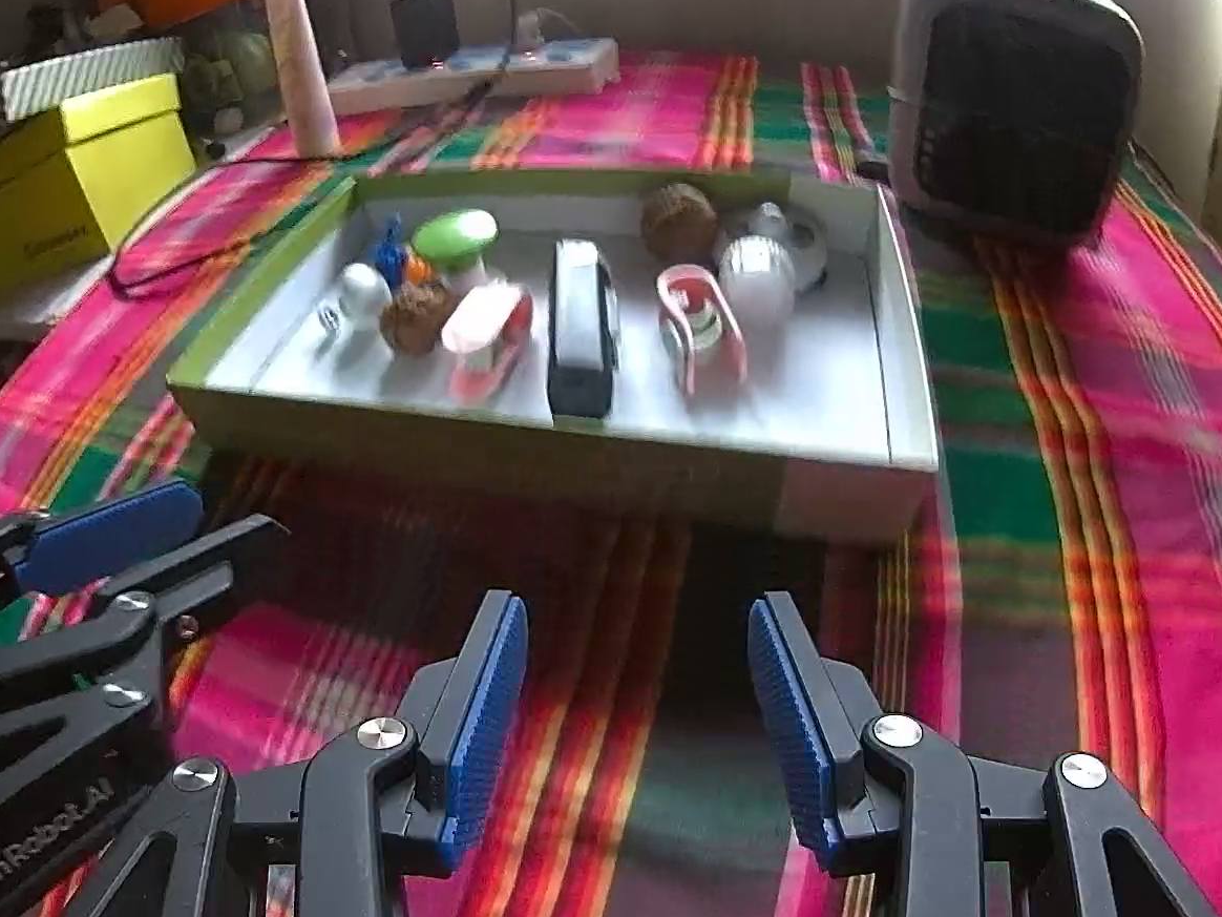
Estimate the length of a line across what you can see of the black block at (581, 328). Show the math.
Actual size ≈ 2.1 cm
Endpoints: (548, 328), (618, 330)
Size in pixels = √((618 - 548)² + (330 - 328)²) = 70 px
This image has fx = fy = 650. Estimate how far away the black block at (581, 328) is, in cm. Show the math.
Depth = focal length × actual size / size in pixels = 650 × 2.1 / 70 = 19.5 cm
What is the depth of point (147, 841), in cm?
4.9
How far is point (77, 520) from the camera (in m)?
0.112
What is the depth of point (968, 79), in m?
0.217
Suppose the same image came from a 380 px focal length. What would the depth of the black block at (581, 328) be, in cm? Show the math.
Depth = focal length × actual size / size in pixels = 380 × 2.1 / 70 = 11.4 cm
